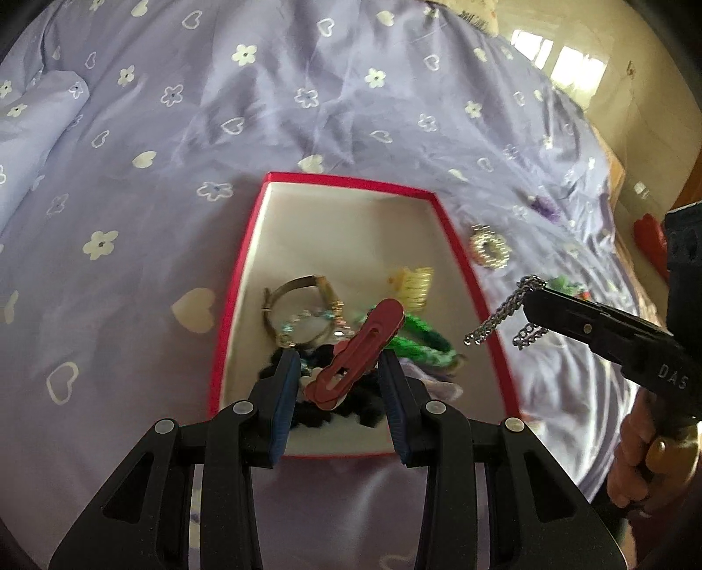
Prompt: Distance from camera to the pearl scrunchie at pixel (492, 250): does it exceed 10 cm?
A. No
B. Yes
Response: B

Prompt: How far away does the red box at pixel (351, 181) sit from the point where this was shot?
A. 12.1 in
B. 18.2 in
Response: A

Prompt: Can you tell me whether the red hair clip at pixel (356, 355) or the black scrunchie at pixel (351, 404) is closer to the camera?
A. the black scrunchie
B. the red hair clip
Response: B

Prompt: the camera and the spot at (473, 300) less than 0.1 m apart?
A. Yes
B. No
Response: B

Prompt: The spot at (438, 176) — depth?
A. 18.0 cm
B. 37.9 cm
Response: B

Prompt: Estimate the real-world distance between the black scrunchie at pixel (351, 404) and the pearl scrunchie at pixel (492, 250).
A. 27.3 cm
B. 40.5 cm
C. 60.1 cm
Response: A

